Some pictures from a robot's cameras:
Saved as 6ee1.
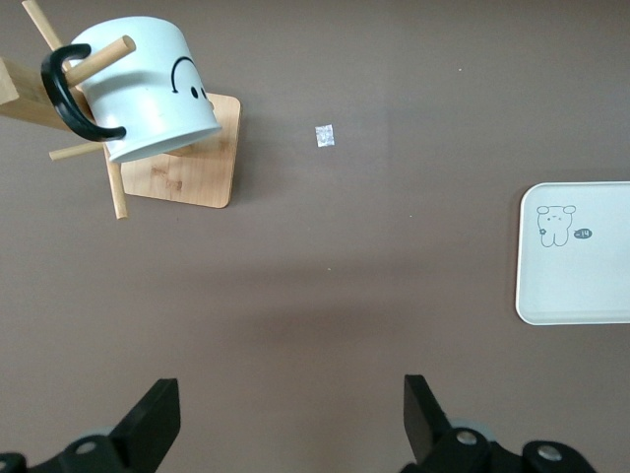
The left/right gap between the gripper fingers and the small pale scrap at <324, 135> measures 19 mm to the right.
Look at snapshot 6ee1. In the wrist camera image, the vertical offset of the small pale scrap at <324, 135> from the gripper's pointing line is 181 mm up.
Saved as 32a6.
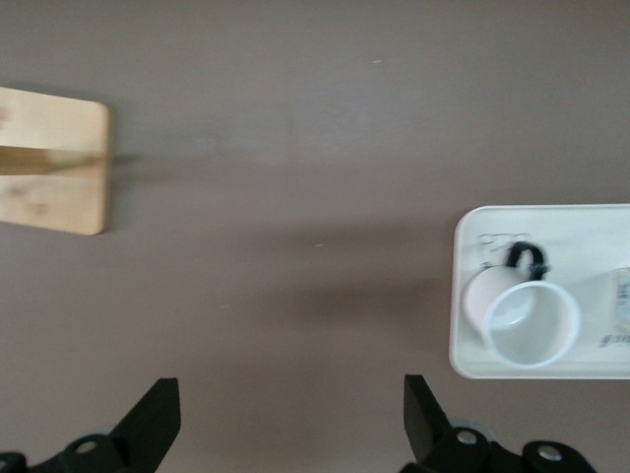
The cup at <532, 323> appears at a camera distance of 469 mm.
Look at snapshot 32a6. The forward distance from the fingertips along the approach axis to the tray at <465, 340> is 309 mm.
